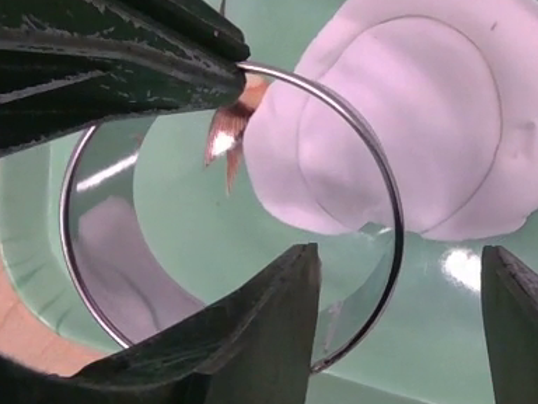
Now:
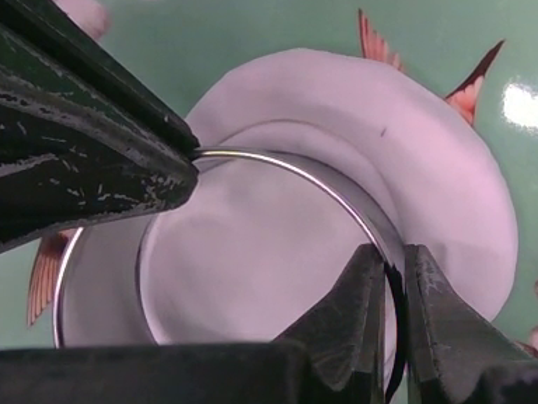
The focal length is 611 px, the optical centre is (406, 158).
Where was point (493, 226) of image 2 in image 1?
out of view
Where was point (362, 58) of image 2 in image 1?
out of view
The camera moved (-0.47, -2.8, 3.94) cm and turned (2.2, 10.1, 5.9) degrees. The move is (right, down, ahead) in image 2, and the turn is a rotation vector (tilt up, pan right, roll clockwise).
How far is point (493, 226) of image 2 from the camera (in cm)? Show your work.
In image 1: out of view, so can't triangulate
Estimated depth ~ 16.3 cm
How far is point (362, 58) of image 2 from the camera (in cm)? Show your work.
In image 1: out of view, so can't triangulate
Estimated depth ~ 16.4 cm
